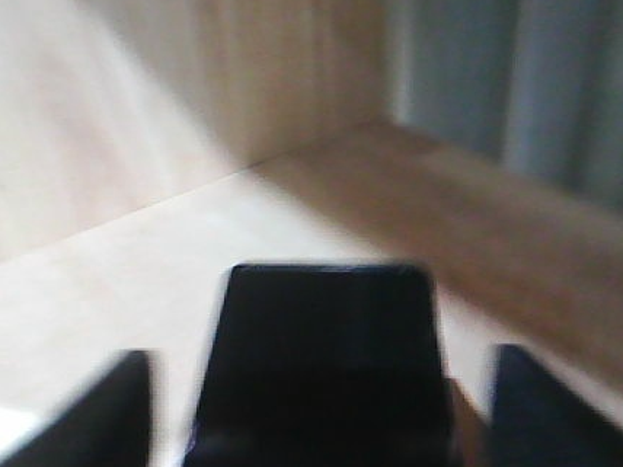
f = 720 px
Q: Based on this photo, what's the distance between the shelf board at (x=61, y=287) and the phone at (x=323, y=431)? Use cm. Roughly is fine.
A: The distance is about 16 centimetres.
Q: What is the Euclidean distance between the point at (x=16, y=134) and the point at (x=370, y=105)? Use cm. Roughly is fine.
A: Around 19 centimetres, point to point.
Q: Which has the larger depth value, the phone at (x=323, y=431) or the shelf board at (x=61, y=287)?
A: My answer is the shelf board.
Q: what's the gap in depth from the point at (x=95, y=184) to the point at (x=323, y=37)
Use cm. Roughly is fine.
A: Around 6 centimetres, I think.
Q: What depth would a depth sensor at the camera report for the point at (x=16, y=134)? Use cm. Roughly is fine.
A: Approximately 28 centimetres.
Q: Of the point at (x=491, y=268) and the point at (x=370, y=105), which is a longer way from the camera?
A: The point at (x=370, y=105) sits farther back.
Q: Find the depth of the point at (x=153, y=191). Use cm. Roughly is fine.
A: It's 33 centimetres away.
